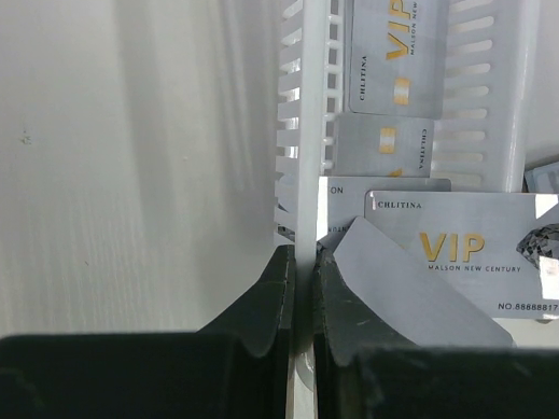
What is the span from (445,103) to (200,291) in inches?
5.53

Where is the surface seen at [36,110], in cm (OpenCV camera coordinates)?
(-9.7, -4.0, 17.1)

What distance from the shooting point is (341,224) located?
0.17m

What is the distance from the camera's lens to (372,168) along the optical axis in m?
0.18

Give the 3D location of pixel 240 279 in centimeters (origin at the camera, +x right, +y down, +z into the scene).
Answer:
(-1.8, 3.3, 19.7)

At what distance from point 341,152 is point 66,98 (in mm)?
115

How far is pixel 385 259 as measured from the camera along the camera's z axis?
0.17 m

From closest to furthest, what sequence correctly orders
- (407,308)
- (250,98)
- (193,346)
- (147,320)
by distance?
(193,346)
(407,308)
(147,320)
(250,98)

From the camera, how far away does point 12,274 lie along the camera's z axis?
165 mm

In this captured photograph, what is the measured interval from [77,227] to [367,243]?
0.12 metres

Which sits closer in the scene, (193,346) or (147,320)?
(193,346)

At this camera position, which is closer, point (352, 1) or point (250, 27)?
point (352, 1)

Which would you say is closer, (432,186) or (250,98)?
(432,186)

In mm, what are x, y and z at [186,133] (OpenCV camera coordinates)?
(-42, -35, 193)

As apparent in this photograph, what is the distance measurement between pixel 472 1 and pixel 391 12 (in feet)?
0.13

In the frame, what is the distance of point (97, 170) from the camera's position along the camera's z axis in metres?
0.18

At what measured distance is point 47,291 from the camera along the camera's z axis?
0.554 feet

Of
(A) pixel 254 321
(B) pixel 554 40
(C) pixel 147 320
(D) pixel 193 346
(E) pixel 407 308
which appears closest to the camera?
(D) pixel 193 346

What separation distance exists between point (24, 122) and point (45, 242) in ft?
0.16

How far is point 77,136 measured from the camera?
176 millimetres

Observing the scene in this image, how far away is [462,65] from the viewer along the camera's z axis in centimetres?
18.3

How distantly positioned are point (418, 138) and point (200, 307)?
124 mm

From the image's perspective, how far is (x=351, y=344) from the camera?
0.07 meters
